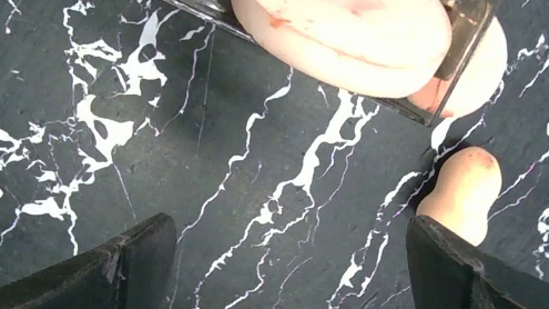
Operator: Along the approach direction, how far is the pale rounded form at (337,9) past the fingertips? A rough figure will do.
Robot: About 0.07 metres along the axis.
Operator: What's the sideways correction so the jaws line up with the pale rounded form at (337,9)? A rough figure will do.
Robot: About 0.02 metres right, I think.
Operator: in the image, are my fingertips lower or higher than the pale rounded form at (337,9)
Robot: In the image, the fingertips appear lower than the pale rounded form at (337,9).
